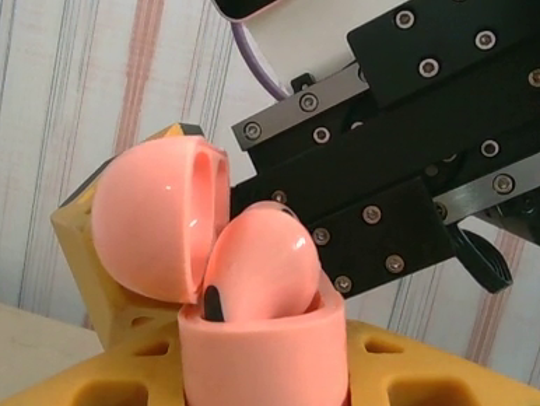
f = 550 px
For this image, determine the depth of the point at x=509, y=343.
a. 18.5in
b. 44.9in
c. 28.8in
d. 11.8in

c. 28.8in

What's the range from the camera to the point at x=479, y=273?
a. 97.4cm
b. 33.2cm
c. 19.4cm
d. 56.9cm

c. 19.4cm

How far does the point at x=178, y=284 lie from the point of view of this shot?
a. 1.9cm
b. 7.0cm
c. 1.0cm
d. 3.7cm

b. 7.0cm

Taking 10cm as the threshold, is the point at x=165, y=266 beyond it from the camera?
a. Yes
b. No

b. No

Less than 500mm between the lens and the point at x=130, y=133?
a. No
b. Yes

a. No

